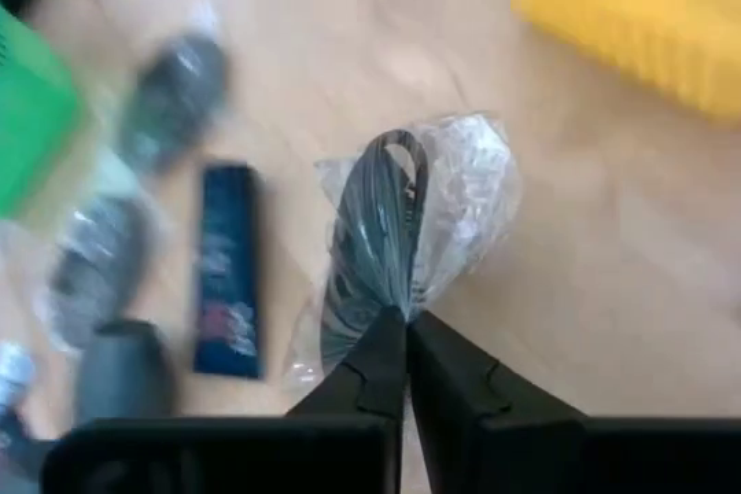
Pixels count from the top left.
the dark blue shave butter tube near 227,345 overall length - 102 millimetres.
